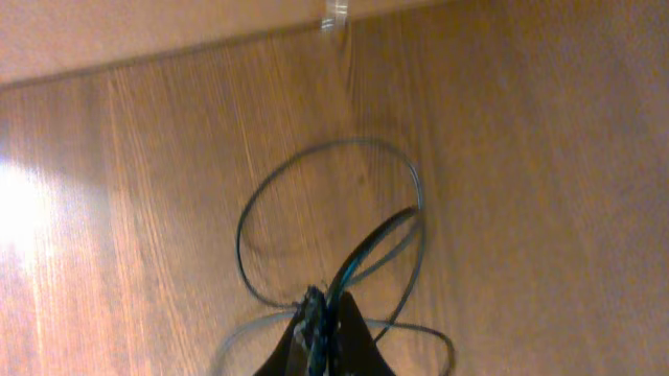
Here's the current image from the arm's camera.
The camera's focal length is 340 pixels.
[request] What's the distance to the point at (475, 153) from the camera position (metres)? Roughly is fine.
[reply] 0.30 m.
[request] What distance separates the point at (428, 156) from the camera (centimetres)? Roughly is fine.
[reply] 30 cm.
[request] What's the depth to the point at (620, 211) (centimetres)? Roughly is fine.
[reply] 30 cm.
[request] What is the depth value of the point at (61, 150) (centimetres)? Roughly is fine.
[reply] 29 cm.
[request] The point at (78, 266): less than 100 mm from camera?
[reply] No.
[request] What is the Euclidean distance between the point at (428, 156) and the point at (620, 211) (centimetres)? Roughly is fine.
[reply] 18 cm.
